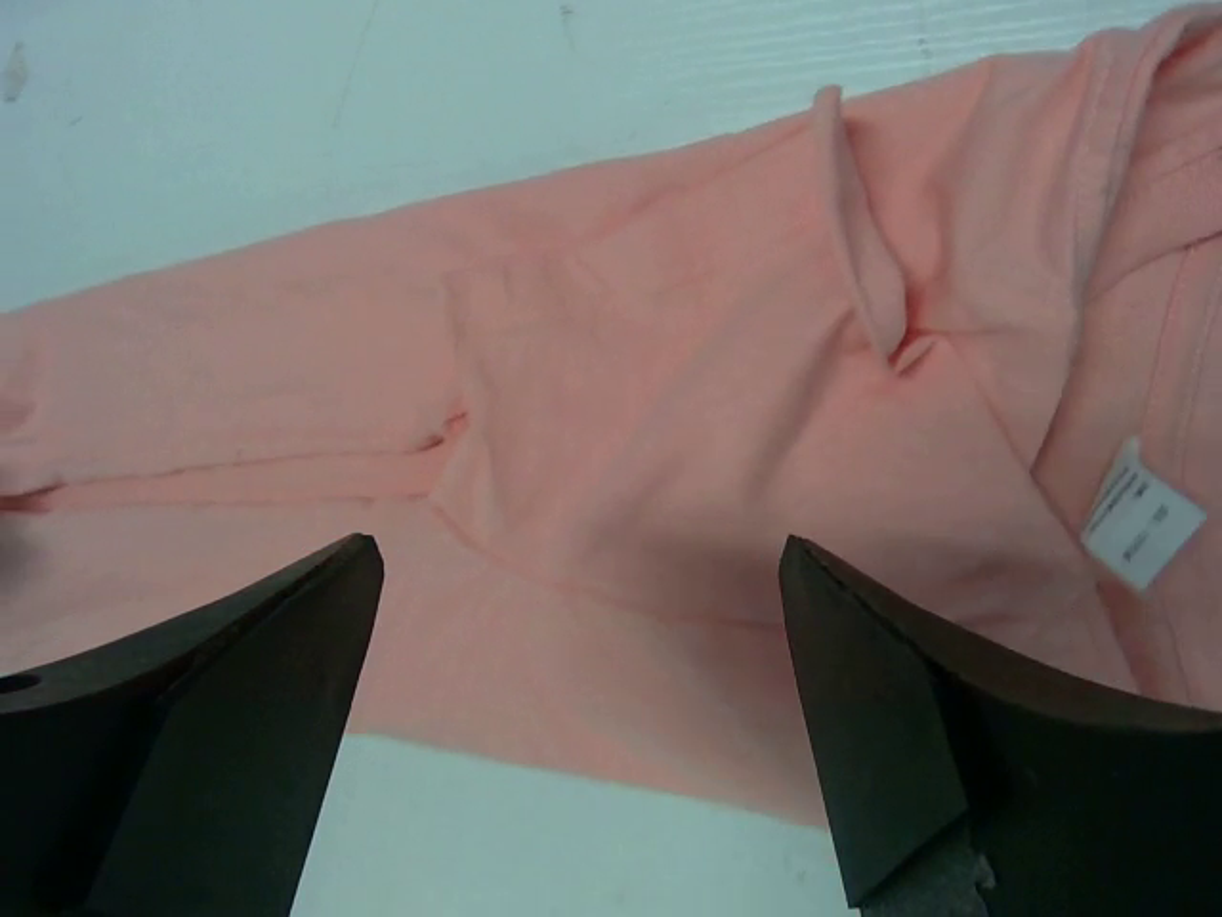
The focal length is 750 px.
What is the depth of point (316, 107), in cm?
32.9
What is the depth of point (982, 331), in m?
0.206
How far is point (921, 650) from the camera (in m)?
0.089
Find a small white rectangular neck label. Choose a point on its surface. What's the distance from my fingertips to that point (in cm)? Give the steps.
Where the fingertips would meet: pixel (579, 553), depth ≈ 14.9 cm
Small white rectangular neck label: pixel (1142, 516), depth ≈ 19.0 cm
Ahead = object depth - fingertip depth = 19.0 - 14.9 = 4.1 cm
Right of the fingertips ≈ 14.3 cm
Down from the fingertips ≈ -0.5 cm
Distance = √(ahead² + right² + down²) = √(4.1² + 14.3² + (-0.5)²) = 14.9 cm
